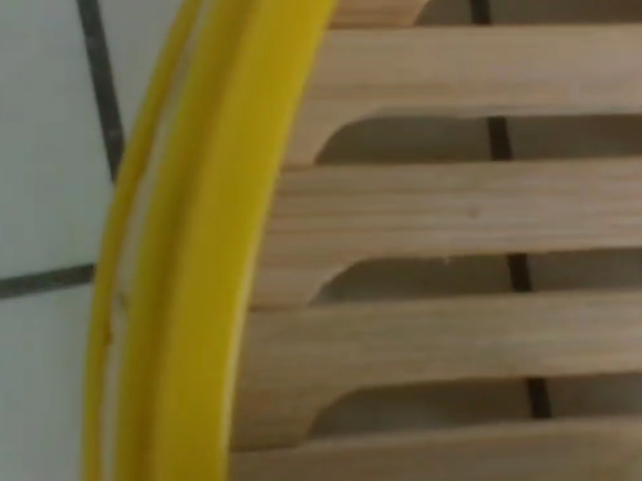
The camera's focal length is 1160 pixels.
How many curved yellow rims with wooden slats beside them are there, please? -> There is one curved yellow rim with wooden slats beside it.
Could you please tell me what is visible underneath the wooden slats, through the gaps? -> A tiled surface with dark lines
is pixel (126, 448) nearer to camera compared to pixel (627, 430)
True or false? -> true
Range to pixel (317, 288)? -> approx. 11.7 cm
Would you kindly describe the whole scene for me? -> A curved, bright yellow edge runs down the left-centre of the view, bordering a set of pale wooden slats with gaps between them. Light tiles with dark grout lines show to the left and through the gaps. The picture is slightly blurry.
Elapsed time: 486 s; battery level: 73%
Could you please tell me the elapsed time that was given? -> 486 s
